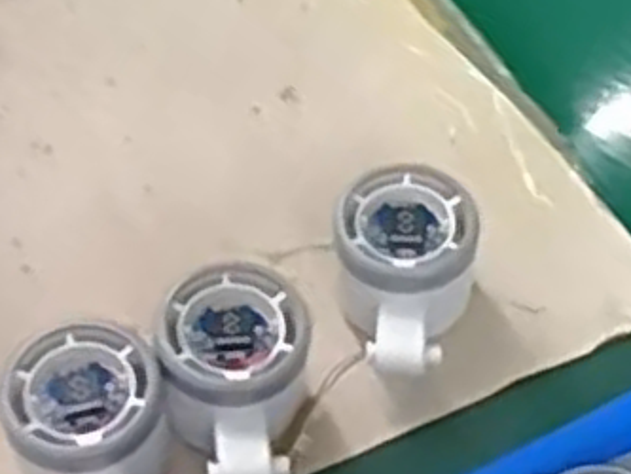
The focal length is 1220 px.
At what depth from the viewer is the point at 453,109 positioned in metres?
0.573

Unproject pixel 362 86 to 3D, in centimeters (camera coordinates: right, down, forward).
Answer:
(2.3, -7.3, 59.0)

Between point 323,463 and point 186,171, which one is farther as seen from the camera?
point 186,171

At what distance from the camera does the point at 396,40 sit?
1.991ft

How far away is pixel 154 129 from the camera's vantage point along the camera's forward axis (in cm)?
57.1

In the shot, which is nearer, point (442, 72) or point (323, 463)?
point (323, 463)

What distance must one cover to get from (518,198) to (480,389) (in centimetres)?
9.4

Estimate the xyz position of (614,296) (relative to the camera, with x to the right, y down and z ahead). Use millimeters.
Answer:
(126, 25, 515)

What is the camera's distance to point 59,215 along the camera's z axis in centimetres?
54.0

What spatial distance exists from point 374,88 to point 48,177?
16.0 cm

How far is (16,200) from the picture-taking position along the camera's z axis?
1.788ft

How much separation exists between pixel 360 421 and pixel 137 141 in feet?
0.578

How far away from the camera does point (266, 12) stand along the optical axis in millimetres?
625

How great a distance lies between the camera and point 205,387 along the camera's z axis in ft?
1.426

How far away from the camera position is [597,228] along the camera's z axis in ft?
1.754

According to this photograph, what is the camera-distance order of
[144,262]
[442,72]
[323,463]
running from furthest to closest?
[442,72], [144,262], [323,463]

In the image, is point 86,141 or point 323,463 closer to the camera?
point 323,463

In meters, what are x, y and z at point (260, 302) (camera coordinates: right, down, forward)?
(-0.020, 0.024, 0.455)

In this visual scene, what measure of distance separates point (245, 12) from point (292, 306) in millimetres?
224

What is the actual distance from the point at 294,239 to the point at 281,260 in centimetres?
2.0

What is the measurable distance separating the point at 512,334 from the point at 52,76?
25.3 cm

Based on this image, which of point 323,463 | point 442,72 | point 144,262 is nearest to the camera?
point 323,463

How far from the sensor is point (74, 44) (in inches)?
23.76
